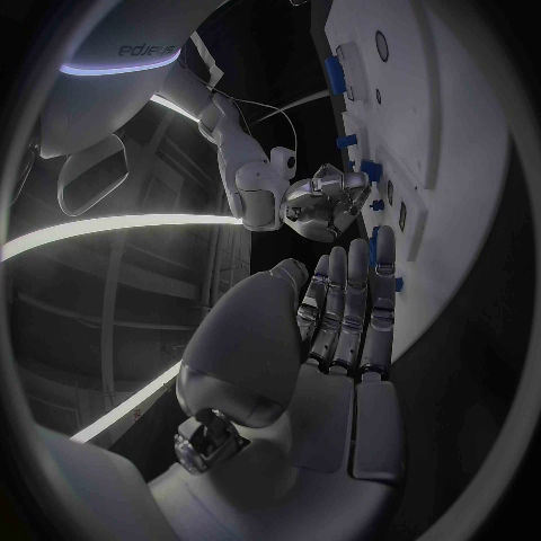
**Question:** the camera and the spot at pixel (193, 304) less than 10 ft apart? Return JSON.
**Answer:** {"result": true}

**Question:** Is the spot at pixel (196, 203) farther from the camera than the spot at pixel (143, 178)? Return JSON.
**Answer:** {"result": true}

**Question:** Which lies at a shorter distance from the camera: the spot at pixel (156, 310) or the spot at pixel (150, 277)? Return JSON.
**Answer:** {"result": "spot at pixel (150, 277)"}

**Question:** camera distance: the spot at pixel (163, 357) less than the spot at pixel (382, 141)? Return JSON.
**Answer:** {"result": false}

